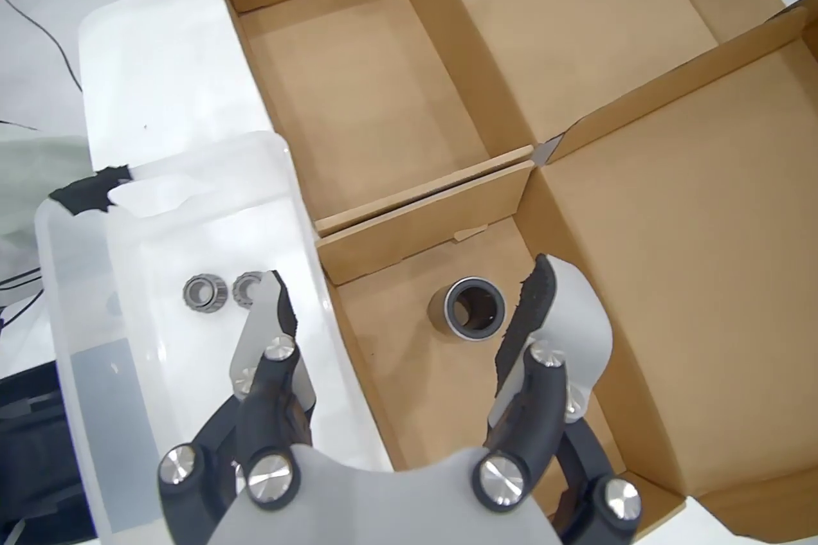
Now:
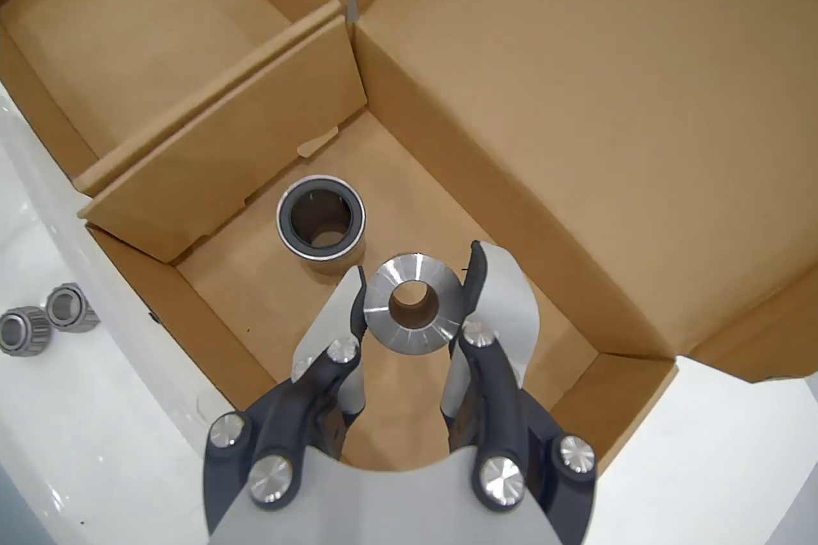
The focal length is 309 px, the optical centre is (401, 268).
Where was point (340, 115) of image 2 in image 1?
[493, 217]
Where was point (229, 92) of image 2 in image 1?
[437, 193]
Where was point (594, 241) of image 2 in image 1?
[660, 393]
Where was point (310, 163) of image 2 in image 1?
[457, 243]
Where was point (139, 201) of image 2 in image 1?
[348, 247]
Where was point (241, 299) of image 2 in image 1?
[374, 329]
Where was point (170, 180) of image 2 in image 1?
[373, 238]
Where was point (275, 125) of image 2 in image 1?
[452, 217]
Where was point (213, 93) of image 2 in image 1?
[428, 192]
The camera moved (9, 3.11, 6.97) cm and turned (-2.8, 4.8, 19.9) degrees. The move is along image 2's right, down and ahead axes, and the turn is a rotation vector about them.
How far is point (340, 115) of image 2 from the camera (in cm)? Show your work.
In image 1: (493, 217)
Lens distortion: small
Corrected for the turn = (493, 217) rotated by (2.8, -4.8, -19.9) degrees = (442, 179)
Parallax in x = 442 − 340 = 102 px
Pixels from centre = 442 − 401 = 41 px
Depth = (focal length × move right − pixels from centre × move ahead) / parallax = (309 × 9 − 41 × 6.97) / 102 = (2781 − 285.77) / 102 = 2495.23 / 102 = 24.5 cm
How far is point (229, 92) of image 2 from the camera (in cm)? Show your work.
In image 1: (437, 193)
Lens distortion: small
Corrected for the turn = (437, 193) rotated by (2.8, -4.8, -19.9) degrees = (381, 174)
Parallax in x = 381 − 229 = 152 px
Pixels from centre = 381 − 401 = -20 px
Depth = (focal length × move right − pixels from centre × move ahead) / parallax = (309 × 9 − (-20) × 6.97) / 152 = (2781 − (-139.4)) / 152 = 2920.4 / 152 = 19.2 cm
